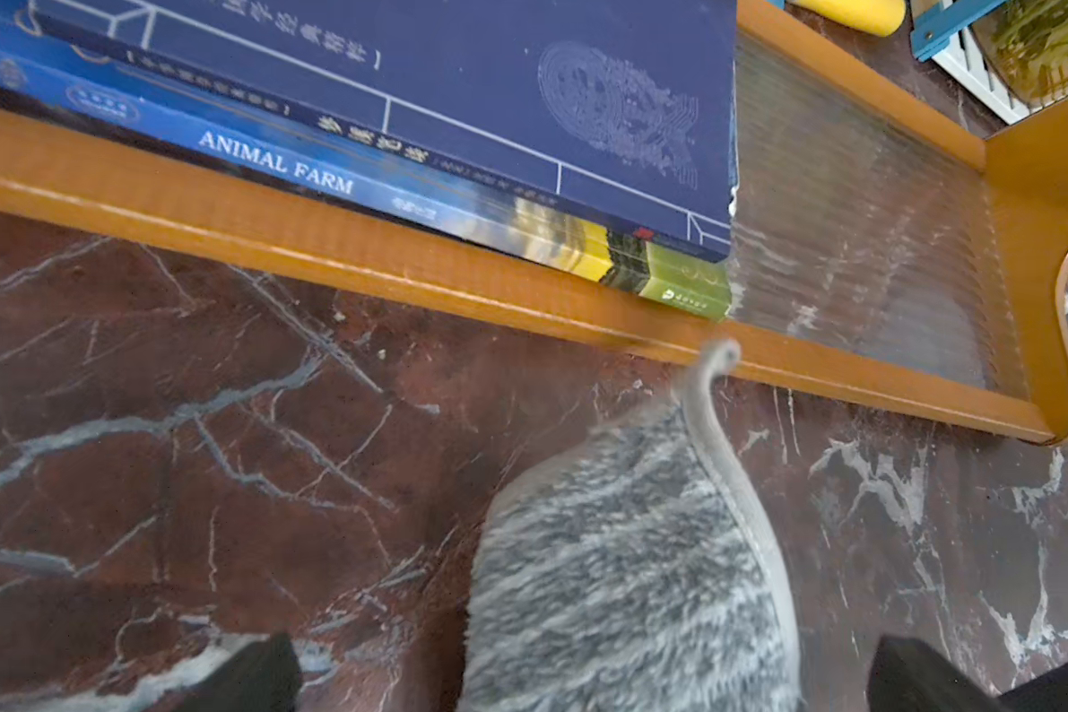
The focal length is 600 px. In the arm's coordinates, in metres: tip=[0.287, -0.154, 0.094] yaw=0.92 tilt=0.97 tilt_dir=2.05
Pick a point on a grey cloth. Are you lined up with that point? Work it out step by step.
Grey cloth: at (629, 696)
Going straight down, the gripper lands at: (415, 633)
Offset right in the image ≈ 0.033 m
Offset up in the image ≈ -0.011 m
Image right, in the arm's axes = (cos(yaw), sin(yaw)) = (cos(0.92), sin(0.92)) = (0.606, 0.796)
Image up, in the arm's axes = (-sin(yaw), cos(yaw)) = (-0.796, 0.606)
Move = offset right × image right + offset up × image up = 0.033 × (0.606, 0.796) + (-0.011) × (-0.796, 0.606) = (0.029, 0.020) m
Target = tip + move = (0.287, -0.154) + (0.029, 0.020) = (0.316, -0.134) m
Length of the move = √(0.029² + 0.020²) = 0.035 m
Lined up (within 0.02 m)? 0.035 ≥ 0.02, so no
